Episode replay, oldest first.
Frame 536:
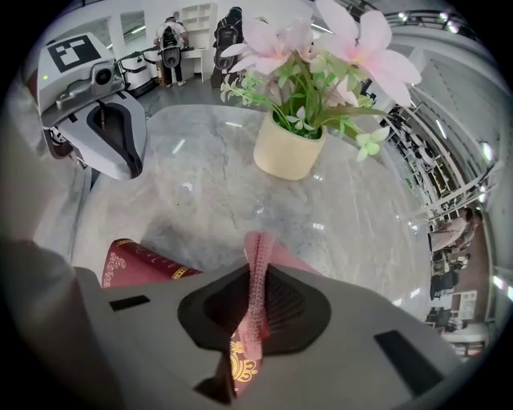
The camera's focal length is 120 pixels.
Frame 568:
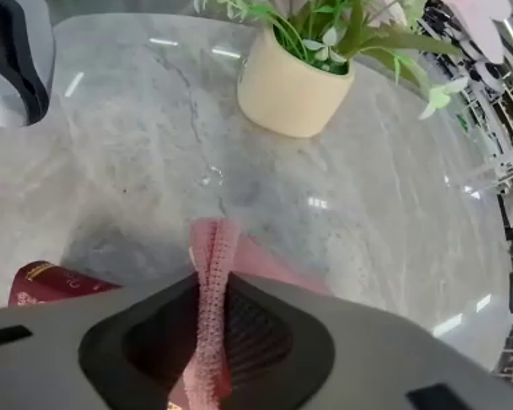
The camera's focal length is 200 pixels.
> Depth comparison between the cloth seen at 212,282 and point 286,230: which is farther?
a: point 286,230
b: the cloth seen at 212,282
a: point 286,230
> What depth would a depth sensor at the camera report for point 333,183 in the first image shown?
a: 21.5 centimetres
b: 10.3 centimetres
a: 21.5 centimetres
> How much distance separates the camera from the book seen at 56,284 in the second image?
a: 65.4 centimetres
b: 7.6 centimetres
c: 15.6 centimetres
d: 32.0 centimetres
b: 7.6 centimetres
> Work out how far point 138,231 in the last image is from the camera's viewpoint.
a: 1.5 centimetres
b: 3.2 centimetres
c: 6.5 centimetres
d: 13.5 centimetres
d: 13.5 centimetres
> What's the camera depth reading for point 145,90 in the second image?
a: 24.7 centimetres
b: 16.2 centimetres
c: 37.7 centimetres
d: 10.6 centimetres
b: 16.2 centimetres
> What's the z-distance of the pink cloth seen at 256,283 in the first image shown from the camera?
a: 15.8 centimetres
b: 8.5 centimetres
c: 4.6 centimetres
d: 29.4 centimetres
b: 8.5 centimetres
